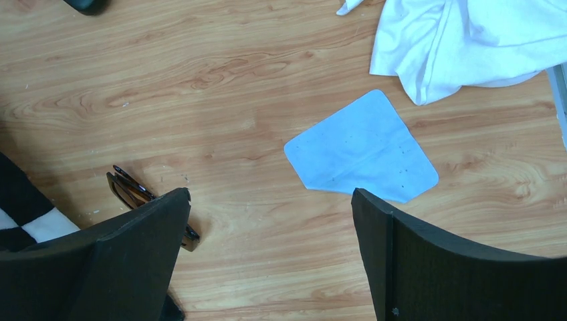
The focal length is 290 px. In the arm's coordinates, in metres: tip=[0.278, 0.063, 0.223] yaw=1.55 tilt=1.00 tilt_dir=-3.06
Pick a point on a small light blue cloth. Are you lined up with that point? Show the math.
Small light blue cloth: pixel (361, 150)
Going straight down, the gripper lands at: (301, 196)
Gap right in the image ≈ 0.072 m
Gap up in the image ≈ 0.055 m
Image right, in the arm's axes = (cos(yaw), sin(yaw)) = (cos(1.55), sin(1.55)) = (0.021, 1.000)
Image up, in the arm's axes = (-sin(yaw), cos(yaw)) = (-1.000, 0.021)
Move = gap right × image right + gap up × image up = 0.072 × (0.021, 1.000) + 0.055 × (-1.000, 0.021) = (-0.053, 0.073) m
Target = tip + move = (0.278, 0.063) + (-0.053, 0.073) = (0.225, 0.136) m
Length of the move = √((-0.053)² + 0.073²) = 0.090 m
Lined up (within 0.02 m)? 0.090 ≥ 0.02, so no
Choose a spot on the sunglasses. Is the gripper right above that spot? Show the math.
Sunglasses: pixel (134, 190)
Going straight down, the gripper lands at: (301, 196)
Gap right in the image ≈ -0.213 m
Gap up in the image ≈ 0.005 m
Image right, in the arm's axes = (cos(yaw), sin(yaw)) = (cos(1.55), sin(1.55)) = (0.021, 1.000)
Image up, in the arm's axes = (-sin(yaw), cos(yaw)) = (-1.000, 0.021)
Move = gap right × image right + gap up × image up = -0.213 × (0.021, 1.000) + 0.005 × (-1.000, 0.021) = (-0.009, -0.213) m
Target = tip + move = (0.278, 0.063) + (-0.009, -0.213) = (0.269, -0.150) m
Length of the move = √((-0.009)² + (-0.213)²) = 0.213 m
Lined up (within 0.02 m)? 0.213 ≥ 0.02, so no
